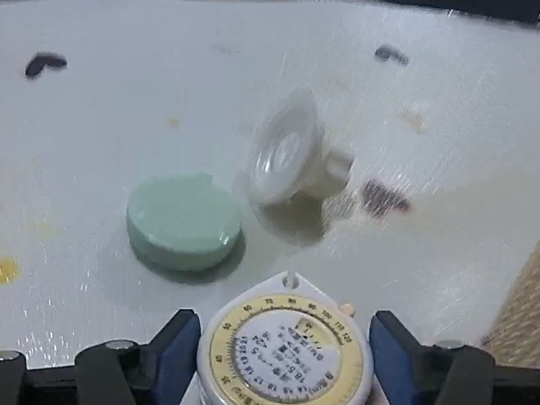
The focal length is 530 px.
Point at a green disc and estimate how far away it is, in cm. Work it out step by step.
Position in the image: (185, 221)
Endpoints: (127, 232), (241, 218)
Span in pixels = sqrt((241 - 127)^2 + (232 - 218)^2) = 115 px
True span: about 5.0 cm
Depth = focal length * true span / span in pixels = 530 * 5.0 / 115 = 23.0 cm
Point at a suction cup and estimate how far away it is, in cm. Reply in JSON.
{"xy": [293, 159], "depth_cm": 23.9}
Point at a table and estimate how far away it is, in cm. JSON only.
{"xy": [4, 122], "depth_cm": 26.3}
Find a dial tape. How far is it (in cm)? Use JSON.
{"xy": [285, 372], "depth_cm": 12.9}
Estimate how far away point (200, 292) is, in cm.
21.5
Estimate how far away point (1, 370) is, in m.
0.08
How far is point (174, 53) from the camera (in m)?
0.34
